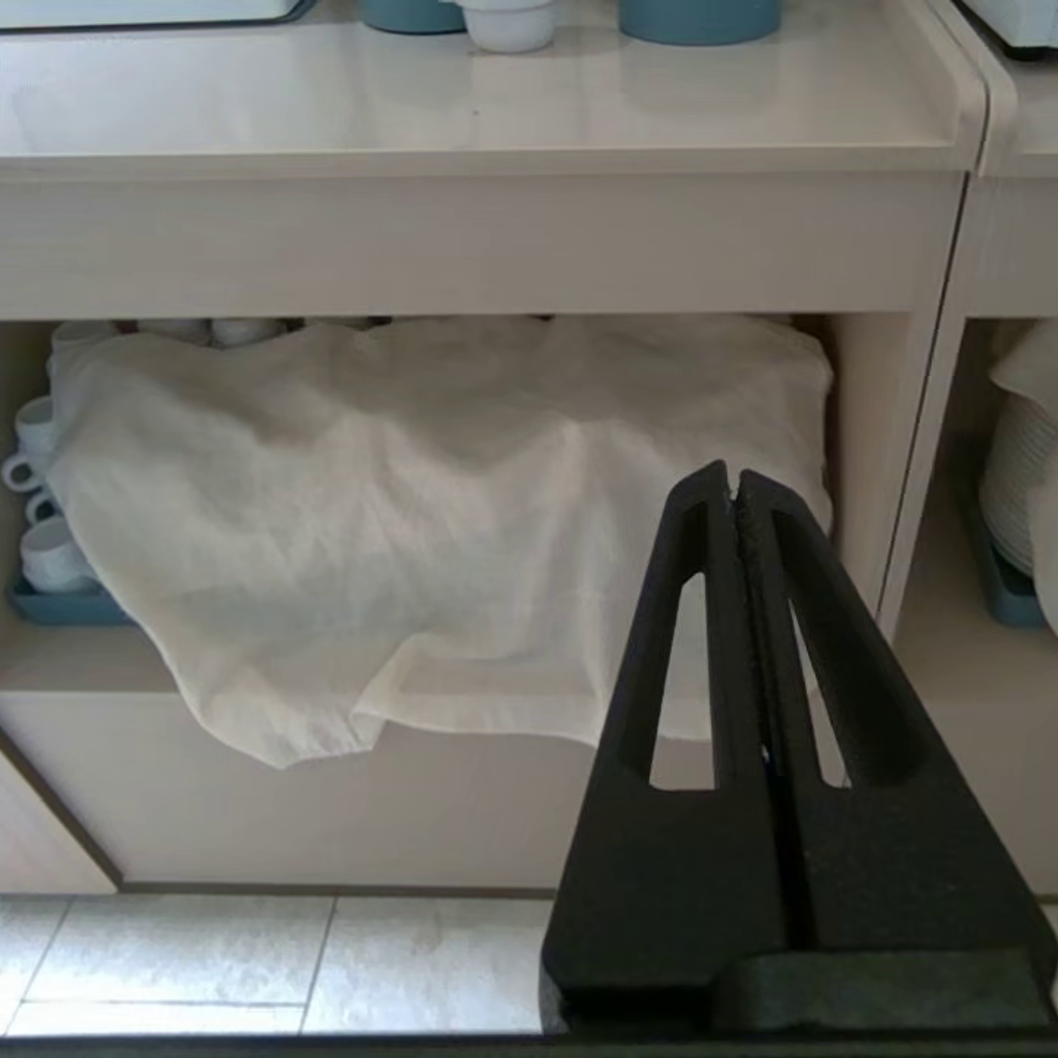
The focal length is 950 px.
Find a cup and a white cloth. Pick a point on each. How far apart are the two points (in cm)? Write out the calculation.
Cup: at (58, 570), depth ≈ 89.0 cm
White cloth: at (365, 497), depth ≈ 81.3 cm
Offset in the image plane ≈ 32.1 cm
Depth offset = 89.0 − 81.3 = 7.7 cm
Distance = √(offset in the image plane² + depth offset²) = √(32.1² + 7.7²) = 33.0 cm
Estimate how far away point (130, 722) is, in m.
0.885
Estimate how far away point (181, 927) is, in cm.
108.2
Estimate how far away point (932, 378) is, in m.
0.618
